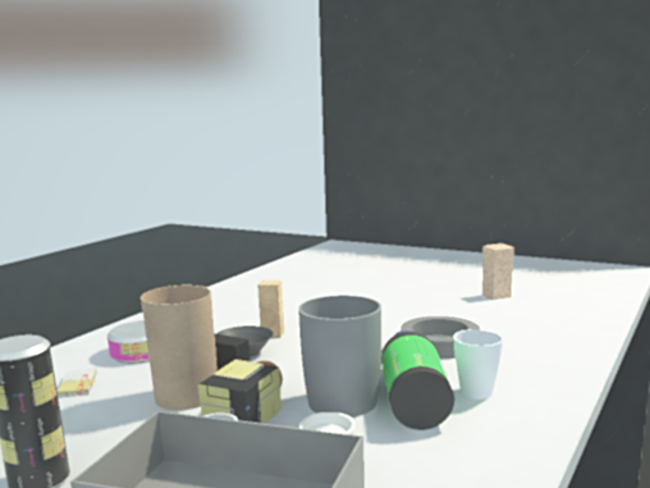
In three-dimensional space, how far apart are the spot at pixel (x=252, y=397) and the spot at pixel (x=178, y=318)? 0.120 metres
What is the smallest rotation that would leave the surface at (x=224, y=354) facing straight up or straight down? 90 deg
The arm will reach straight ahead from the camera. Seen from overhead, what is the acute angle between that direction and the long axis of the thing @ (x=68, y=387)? 10 deg
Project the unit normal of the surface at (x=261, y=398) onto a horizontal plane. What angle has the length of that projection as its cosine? 0 deg
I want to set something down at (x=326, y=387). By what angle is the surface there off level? 85 deg
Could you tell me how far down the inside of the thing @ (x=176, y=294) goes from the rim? 0.119 metres
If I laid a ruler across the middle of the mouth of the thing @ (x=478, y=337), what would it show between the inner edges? 0.051 metres
